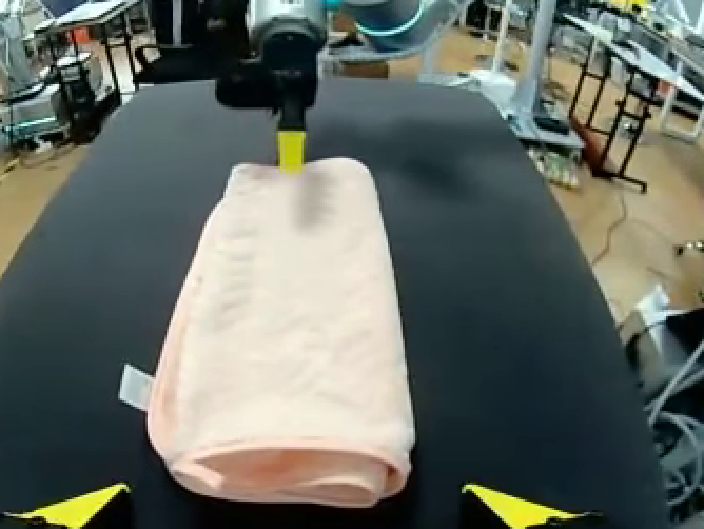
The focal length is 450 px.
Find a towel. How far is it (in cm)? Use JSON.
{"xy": [279, 401], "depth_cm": 28.9}
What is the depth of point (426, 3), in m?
0.448
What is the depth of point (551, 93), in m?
2.377
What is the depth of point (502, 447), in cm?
31.2
